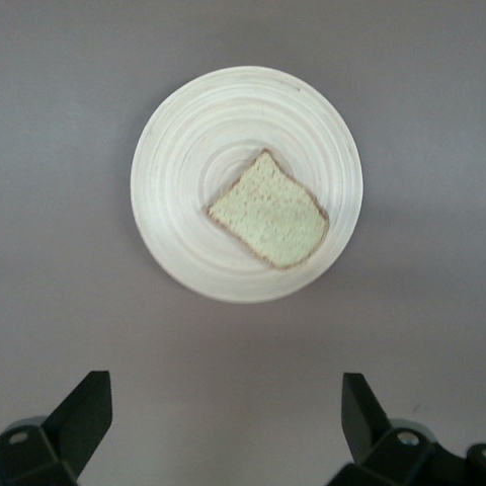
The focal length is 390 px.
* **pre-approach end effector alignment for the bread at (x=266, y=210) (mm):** right: 30 and up: 80
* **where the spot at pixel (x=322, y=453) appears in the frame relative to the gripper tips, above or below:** below
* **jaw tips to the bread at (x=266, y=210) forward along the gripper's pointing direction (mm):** 366
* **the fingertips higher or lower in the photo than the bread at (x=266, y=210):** lower
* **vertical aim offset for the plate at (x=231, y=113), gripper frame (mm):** up: 203
